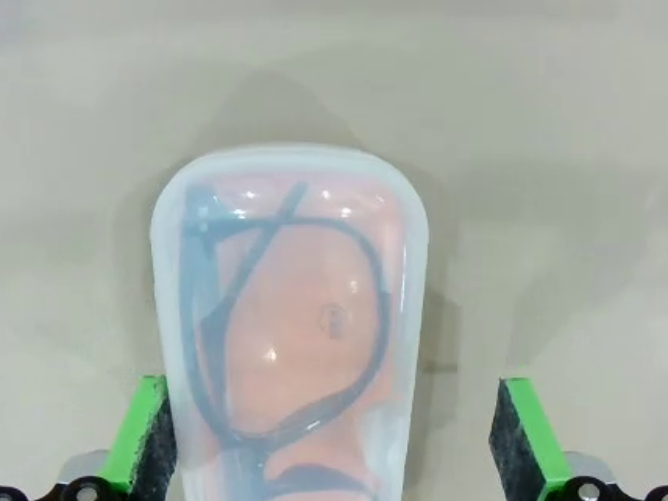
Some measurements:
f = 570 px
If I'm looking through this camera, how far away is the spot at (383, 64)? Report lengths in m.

0.133 m

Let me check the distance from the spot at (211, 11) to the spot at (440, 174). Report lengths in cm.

7.1 cm

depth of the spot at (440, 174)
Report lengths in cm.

14.3 cm

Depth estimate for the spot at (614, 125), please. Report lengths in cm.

14.0 cm

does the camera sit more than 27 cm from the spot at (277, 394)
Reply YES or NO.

NO

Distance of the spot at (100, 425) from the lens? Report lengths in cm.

16.4 cm

